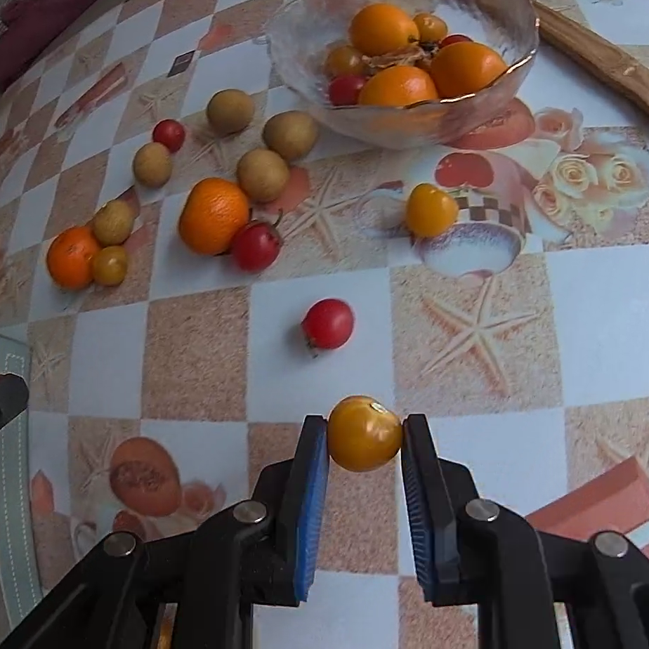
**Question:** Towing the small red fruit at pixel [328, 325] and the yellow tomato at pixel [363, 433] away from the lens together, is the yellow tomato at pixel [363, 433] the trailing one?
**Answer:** yes

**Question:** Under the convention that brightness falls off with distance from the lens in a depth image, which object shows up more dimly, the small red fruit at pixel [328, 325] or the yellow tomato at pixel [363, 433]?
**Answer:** the small red fruit

